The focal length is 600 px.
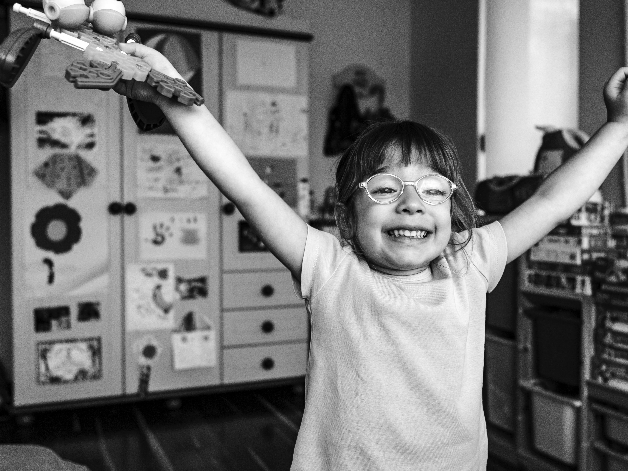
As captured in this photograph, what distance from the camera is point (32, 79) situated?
252 centimetres

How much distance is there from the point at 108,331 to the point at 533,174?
1.88 meters

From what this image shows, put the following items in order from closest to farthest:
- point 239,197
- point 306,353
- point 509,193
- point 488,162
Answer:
1. point 239,197
2. point 509,193
3. point 488,162
4. point 306,353

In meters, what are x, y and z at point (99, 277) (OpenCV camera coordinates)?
(-0.94, 0.18, 2.63)

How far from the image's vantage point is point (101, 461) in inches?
84.4

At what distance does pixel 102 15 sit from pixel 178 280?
217 cm

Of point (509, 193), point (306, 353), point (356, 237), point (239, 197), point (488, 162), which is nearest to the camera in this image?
point (239, 197)

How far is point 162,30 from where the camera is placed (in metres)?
2.67

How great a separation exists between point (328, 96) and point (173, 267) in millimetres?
1526

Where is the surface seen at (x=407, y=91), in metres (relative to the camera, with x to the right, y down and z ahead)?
(0.61, -0.94, 3.89)

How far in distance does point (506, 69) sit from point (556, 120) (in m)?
0.29

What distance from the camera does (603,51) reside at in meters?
2.42

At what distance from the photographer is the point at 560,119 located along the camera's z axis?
2397 millimetres

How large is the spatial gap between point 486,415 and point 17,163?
7.05ft

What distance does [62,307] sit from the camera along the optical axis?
2583 millimetres

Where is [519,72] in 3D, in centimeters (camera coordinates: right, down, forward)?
(81, -65, 235)

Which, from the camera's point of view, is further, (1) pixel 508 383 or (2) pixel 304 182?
(2) pixel 304 182

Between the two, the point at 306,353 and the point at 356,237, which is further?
the point at 306,353

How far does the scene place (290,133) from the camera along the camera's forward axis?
2914 mm

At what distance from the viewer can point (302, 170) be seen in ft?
9.64

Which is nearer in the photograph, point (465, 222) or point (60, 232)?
point (465, 222)

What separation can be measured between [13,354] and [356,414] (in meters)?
2.22

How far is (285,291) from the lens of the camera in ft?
9.61
